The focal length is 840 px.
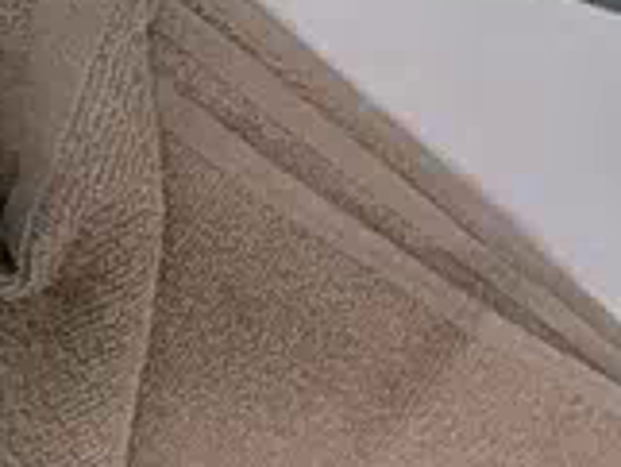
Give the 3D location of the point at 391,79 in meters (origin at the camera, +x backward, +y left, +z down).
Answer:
(-0.243, -0.023, -0.044)

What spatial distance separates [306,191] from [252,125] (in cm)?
2.5

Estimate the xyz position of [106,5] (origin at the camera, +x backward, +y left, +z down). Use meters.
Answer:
(-0.195, 0.048, -0.053)

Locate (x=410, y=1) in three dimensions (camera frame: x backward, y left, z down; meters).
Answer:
(-0.237, -0.027, -0.064)

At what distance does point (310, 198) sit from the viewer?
0.801 feet

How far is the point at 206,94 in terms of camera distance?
229mm

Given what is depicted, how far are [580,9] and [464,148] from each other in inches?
2.12

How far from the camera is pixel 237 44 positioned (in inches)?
8.91

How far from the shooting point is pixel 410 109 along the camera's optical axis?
9.79 inches

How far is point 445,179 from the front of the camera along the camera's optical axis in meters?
0.26

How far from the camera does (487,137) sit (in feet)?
0.86

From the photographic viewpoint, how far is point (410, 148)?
0.829 ft

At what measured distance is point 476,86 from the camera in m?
0.25

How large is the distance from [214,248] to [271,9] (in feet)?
0.22

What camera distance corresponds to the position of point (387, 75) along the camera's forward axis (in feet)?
0.80
